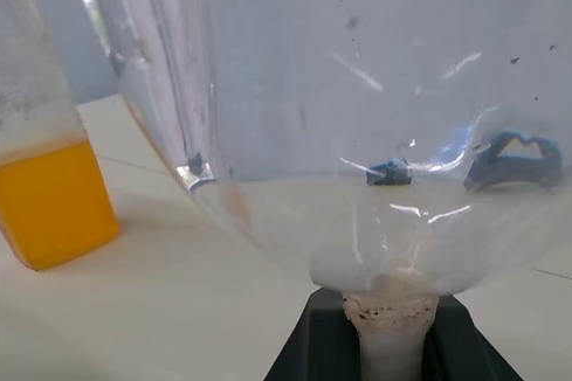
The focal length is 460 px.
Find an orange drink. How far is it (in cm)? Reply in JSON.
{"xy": [42, 203], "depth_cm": 24.1}
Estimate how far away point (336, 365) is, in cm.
6.4
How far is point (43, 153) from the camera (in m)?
0.234
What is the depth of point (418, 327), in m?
0.070
